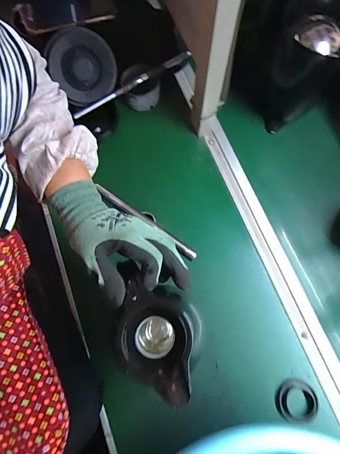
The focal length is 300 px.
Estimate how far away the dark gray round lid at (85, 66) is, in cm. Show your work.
Opposite edges: (61, 29), (101, 98)
Actual size ~ 13.7 cm
Size in the image = sqrt((101 - 61)**2 + (98 - 29)**2) = 80 px
Depth = focal length * actual size / size in the image = 300 * 13.7 / 80 = 51.4 cm
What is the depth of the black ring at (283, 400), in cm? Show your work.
Opposite edges: (296, 378), (296, 423)
Actual size ~ 6.7 cm
Size in the image = 423 - 378 = 45 px
Depth = focal length * actual size / size in the image = 300 * 6.7 / 45 = 44.7 cm
